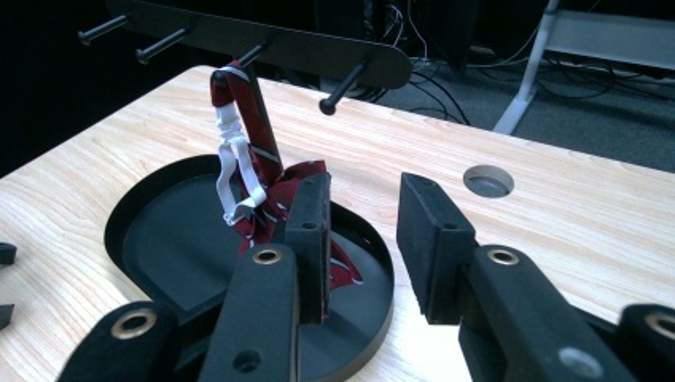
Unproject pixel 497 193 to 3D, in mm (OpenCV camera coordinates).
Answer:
(164, 3, 352)

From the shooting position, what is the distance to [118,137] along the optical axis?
1.632 ft

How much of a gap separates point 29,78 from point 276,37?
674 millimetres

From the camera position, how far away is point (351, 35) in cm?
149.7

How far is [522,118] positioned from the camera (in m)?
1.46

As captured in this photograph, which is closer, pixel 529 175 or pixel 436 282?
pixel 436 282

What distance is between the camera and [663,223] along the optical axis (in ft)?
0.99

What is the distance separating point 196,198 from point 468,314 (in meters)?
0.36

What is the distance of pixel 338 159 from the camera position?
0.41 m

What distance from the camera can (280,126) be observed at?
47.0 centimetres

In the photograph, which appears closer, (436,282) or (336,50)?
(436,282)

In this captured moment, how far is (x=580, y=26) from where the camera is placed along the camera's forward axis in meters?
1.25

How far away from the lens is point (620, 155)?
1263 mm

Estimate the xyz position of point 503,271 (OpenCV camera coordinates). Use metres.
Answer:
(0.032, 0.015, 0.065)

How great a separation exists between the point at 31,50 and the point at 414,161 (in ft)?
2.30

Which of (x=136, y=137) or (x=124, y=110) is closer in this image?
(x=136, y=137)

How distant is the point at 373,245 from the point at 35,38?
0.72 m

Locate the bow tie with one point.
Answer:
(257,171)
